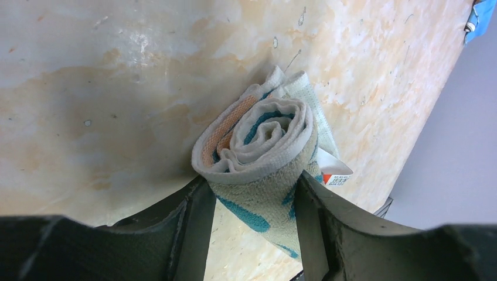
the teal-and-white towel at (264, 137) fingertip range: 3.3 centimetres
